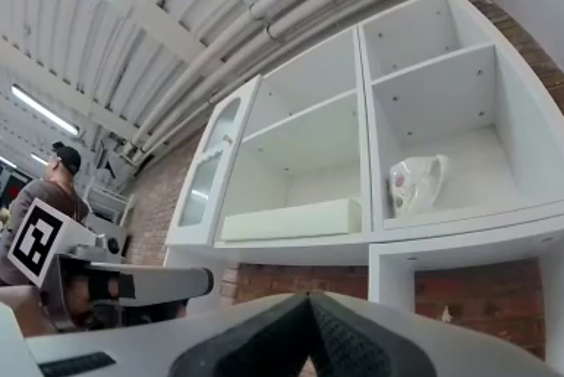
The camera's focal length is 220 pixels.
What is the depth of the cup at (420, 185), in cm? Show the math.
Physical size ≈ 7.6 cm
Opposite edges: (390, 189), (443, 183)
Size in pixels = sqrt((443 - 390)^2 + (189 - 183)^2) = 53 px
Distance = focal length * physical size / size in pixels = 220 * 7.6 / 53 = 31.5 cm
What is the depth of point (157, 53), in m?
1.743
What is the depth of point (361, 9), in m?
1.054
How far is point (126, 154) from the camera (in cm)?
275.9
